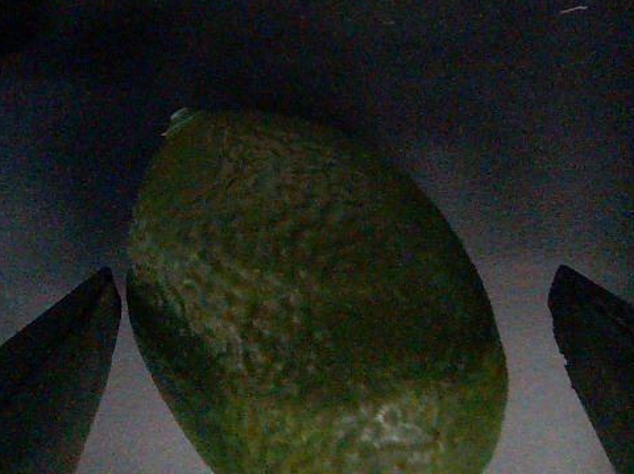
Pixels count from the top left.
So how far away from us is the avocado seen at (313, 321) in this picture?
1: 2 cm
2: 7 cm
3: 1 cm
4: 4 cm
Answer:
2: 7 cm
